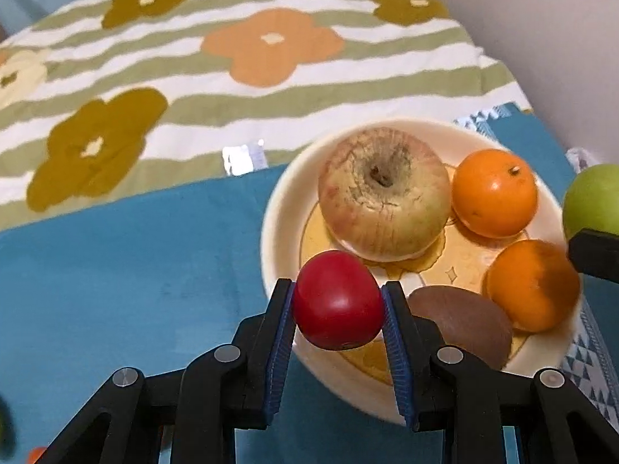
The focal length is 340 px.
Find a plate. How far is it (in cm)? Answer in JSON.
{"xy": [293, 229], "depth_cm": 19.5}
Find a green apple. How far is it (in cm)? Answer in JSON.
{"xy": [609, 196], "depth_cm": 10.8}
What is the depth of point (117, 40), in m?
0.625
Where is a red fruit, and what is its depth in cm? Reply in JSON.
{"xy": [336, 300], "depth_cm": 10.1}
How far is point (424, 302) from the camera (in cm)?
16.0
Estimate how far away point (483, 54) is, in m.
0.664
